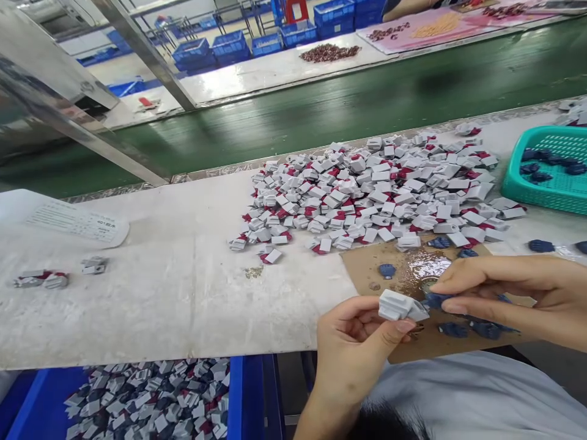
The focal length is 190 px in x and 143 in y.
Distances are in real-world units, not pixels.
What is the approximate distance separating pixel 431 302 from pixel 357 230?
0.136 m

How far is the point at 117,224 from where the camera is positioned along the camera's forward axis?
15.12 inches

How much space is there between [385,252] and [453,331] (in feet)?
0.406

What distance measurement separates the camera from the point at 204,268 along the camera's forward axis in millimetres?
310

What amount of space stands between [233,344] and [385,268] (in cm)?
22.9

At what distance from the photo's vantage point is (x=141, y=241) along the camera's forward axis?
372mm

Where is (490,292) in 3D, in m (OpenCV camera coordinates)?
(0.150, 0.074, 0.141)

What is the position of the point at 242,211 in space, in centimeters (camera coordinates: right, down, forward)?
(-9.3, -2.0, 36.1)

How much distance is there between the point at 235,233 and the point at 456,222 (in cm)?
32.8

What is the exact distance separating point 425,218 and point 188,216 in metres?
0.399

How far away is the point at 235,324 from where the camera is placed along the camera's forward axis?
0.827 ft

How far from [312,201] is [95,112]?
1134 millimetres

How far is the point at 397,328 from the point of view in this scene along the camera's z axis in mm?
142

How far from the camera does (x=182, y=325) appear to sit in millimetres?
266

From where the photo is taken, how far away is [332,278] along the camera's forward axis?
0.836 feet

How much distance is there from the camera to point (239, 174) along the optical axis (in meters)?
0.423

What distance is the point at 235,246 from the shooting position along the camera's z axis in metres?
0.299

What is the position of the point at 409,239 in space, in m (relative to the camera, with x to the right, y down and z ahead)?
(0.142, 0.032, 0.230)
